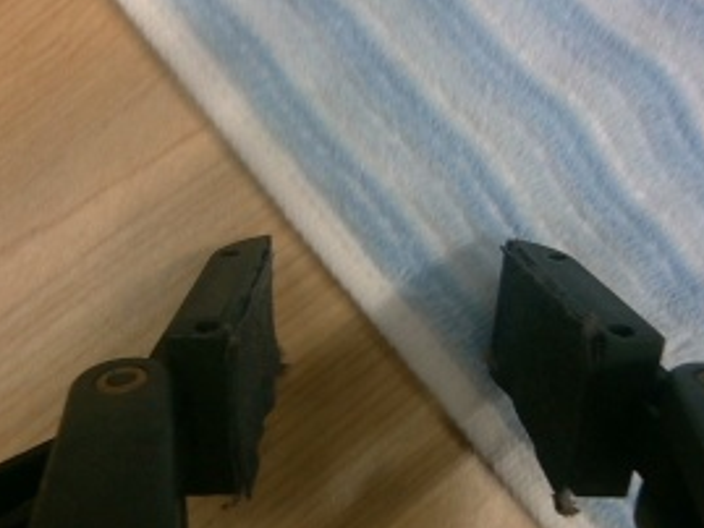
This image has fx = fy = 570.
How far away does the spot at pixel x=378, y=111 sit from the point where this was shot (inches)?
4.5 inches or so.

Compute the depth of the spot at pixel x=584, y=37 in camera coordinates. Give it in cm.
11.8 centimetres, roughly.

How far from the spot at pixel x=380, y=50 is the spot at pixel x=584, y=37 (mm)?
Estimated: 42 millimetres.

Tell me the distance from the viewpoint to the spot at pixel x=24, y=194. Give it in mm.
I'd estimate 109 millimetres.

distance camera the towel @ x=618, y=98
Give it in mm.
The camera is 118 millimetres from the towel @ x=618, y=98.

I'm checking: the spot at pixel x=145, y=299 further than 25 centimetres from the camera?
Nope

